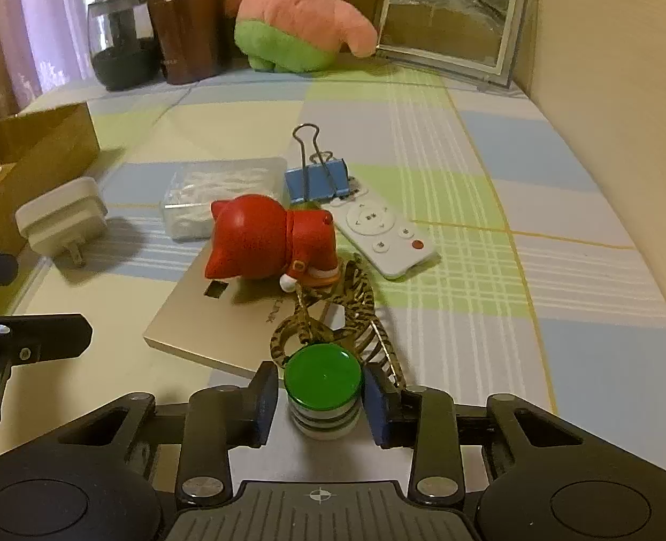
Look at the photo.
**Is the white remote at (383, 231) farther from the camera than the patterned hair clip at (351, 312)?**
yep

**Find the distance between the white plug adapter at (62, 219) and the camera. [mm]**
Roughly 217 mm from the viewpoint.

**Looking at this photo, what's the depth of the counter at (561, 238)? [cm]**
It's about 25.6 cm away.

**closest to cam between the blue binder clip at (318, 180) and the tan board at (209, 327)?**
Looks like the tan board.

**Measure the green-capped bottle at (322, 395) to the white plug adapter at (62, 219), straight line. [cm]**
approx 20.8 cm

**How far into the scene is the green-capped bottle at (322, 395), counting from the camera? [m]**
Around 0.128 m.

